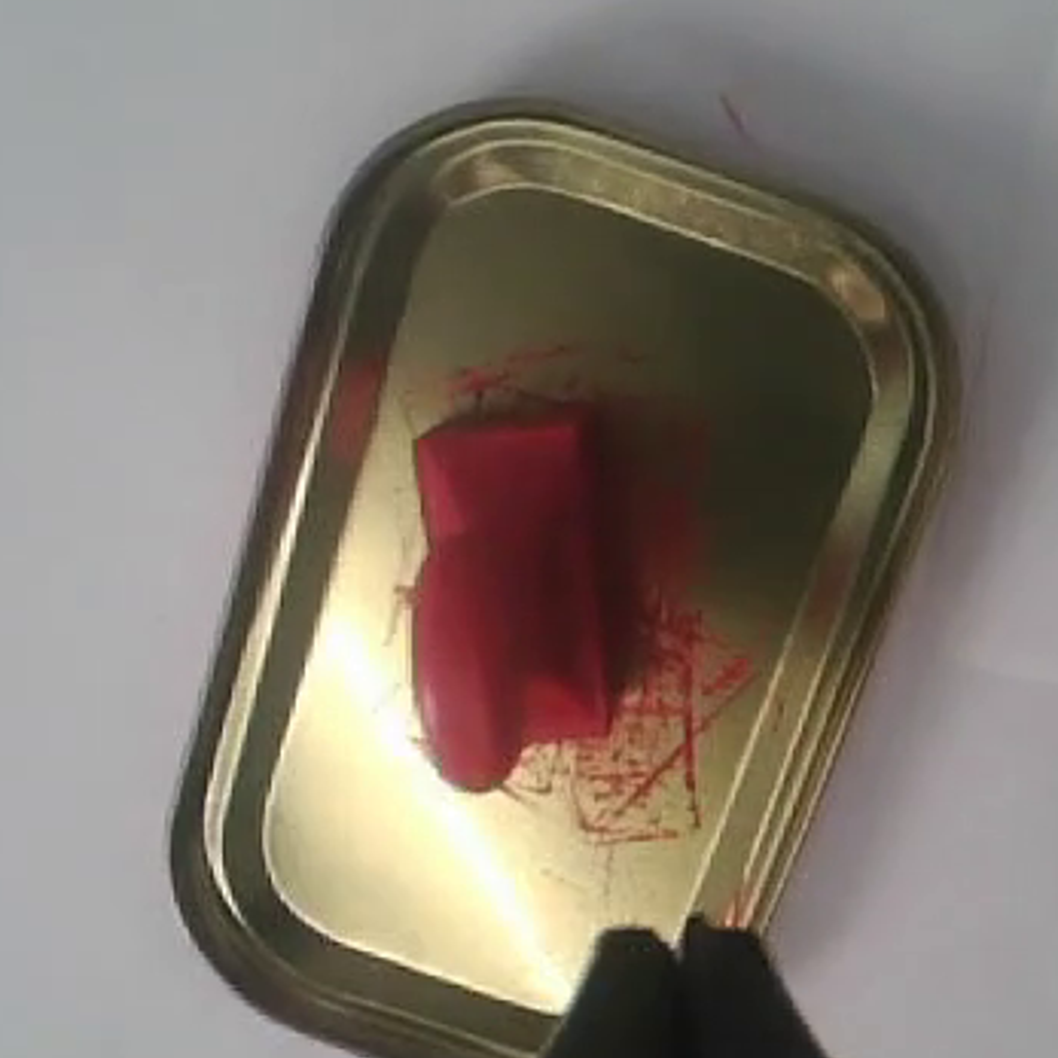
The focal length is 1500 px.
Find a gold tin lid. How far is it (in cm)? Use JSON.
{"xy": [522, 251], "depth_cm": 19.9}
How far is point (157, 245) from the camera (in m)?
0.205
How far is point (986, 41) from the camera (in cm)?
19.2
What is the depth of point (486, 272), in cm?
20.0
